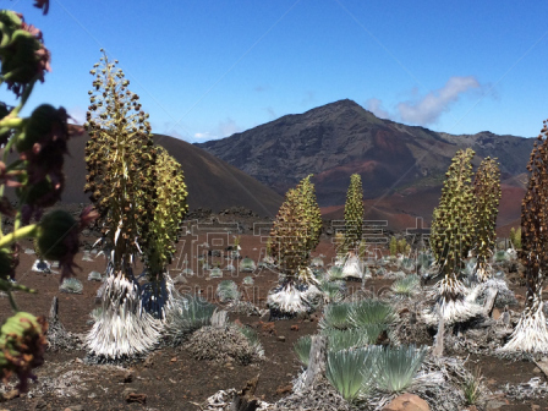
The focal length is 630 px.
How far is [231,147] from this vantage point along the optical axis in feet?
242

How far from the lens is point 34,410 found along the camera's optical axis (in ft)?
14.8

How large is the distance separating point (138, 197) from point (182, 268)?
32.8ft

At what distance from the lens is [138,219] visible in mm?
6186

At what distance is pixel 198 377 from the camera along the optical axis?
5.64m

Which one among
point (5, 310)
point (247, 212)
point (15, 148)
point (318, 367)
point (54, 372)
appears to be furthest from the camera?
point (247, 212)

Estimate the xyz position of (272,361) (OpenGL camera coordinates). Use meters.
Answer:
(-0.02, -1.60, -6.36)

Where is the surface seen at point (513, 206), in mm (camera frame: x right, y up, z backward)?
(14664, -31, -37779)

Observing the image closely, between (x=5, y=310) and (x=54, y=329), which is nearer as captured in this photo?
(x=54, y=329)

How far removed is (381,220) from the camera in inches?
1412

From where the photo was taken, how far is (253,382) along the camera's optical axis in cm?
470

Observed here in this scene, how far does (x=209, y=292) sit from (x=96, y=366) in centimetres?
652

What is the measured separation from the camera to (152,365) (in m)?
5.96

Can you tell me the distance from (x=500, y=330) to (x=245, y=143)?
67.9m

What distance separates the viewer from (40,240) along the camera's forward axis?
0.83m

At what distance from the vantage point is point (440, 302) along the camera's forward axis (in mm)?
7117

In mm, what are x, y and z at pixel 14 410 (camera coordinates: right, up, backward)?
(-1869, -1482, -4566)

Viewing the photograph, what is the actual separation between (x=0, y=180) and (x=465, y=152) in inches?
285

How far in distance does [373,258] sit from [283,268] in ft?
33.2

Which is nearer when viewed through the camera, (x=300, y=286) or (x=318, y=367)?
(x=318, y=367)

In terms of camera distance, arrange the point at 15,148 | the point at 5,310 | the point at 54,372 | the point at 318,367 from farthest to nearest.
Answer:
1. the point at 5,310
2. the point at 54,372
3. the point at 318,367
4. the point at 15,148

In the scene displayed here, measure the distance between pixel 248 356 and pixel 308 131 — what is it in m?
66.5

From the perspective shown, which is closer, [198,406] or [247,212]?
[198,406]
